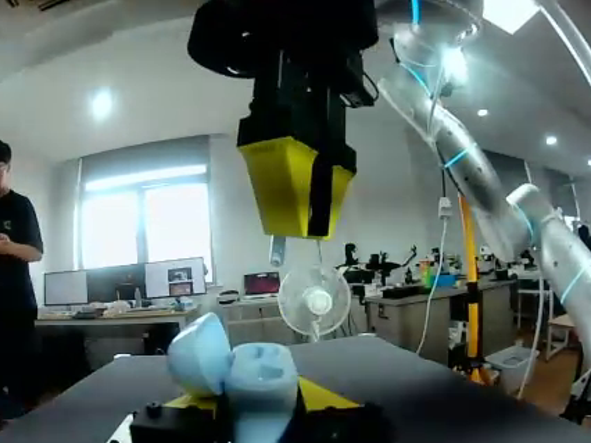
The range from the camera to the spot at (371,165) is 121 in.
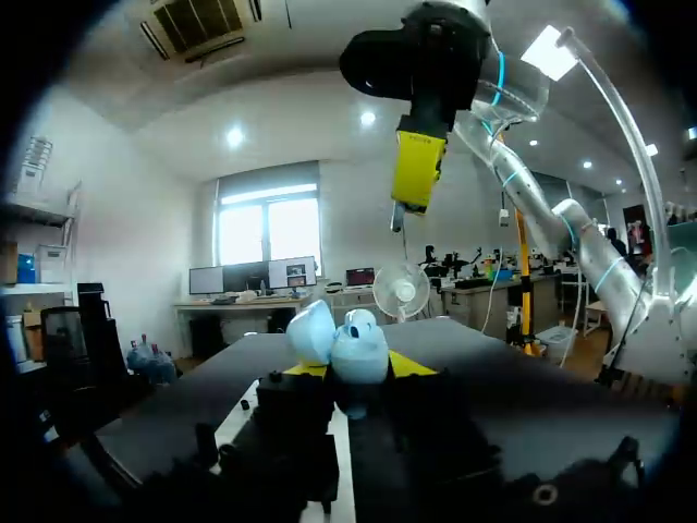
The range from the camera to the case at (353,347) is 4 in.
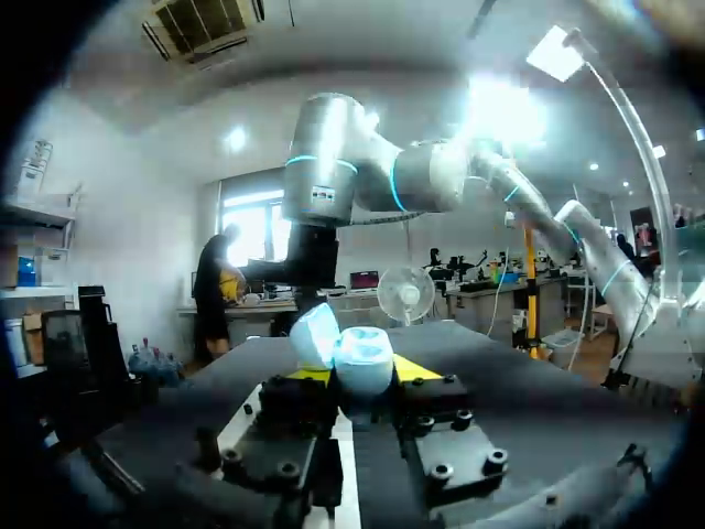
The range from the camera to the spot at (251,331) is 100 in.
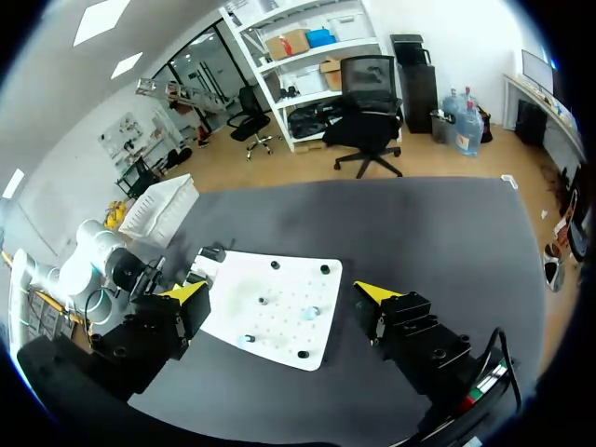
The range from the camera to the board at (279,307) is 10 in.
